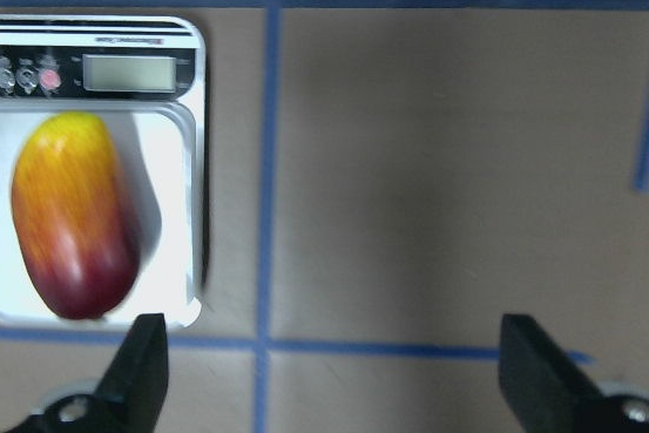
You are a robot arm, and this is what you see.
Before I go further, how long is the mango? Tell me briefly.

Somewhere around 120 mm.

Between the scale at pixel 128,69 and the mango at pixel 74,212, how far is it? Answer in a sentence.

The distance is about 97 mm.

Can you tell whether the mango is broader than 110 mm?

No

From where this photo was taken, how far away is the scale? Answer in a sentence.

I'd estimate 350 mm.

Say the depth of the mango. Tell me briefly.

311 mm from the camera.

